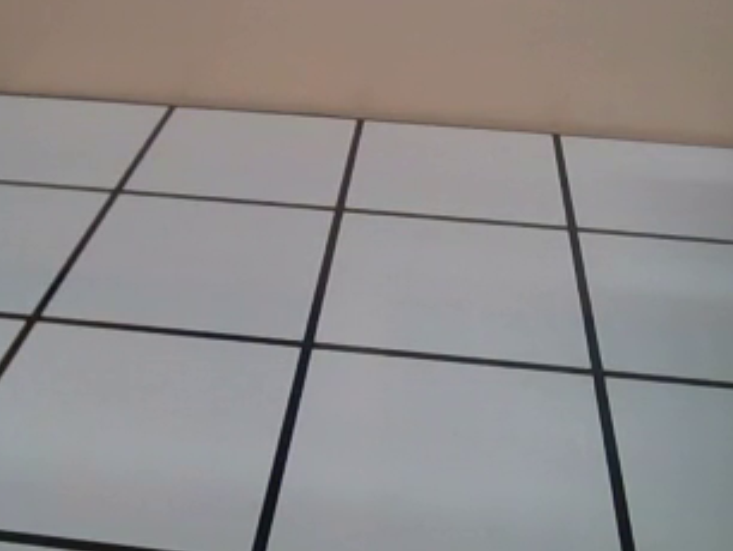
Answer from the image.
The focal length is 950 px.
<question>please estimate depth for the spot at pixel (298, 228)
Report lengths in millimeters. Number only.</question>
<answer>398</answer>
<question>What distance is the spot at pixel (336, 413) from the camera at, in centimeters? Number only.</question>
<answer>29.9</answer>
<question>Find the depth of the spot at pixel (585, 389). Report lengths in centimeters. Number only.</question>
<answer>31.5</answer>
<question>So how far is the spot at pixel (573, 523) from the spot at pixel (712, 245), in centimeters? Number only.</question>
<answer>18.1</answer>
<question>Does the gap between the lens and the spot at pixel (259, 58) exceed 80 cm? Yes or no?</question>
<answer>No</answer>
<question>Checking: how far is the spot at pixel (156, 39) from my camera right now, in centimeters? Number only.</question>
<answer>48.5</answer>
